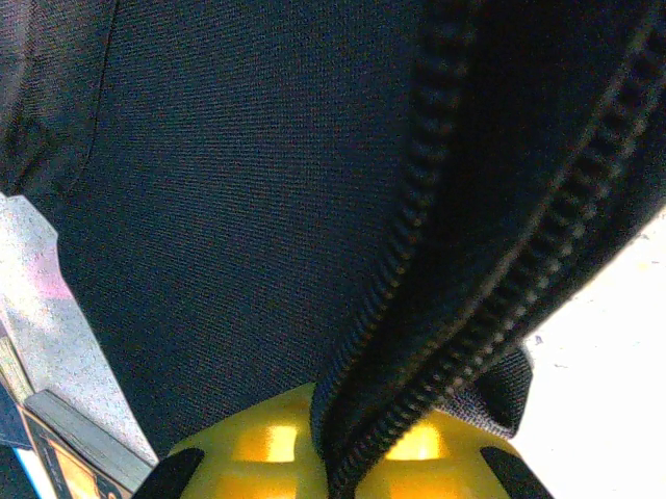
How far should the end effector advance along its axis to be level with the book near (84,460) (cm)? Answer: Still 14.5 cm.
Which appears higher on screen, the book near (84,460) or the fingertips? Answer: In the picture, the fingertips appear higher than the book near (84,460).
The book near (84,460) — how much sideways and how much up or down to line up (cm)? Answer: Jog 20.0 cm to the left and 21.6 cm down.
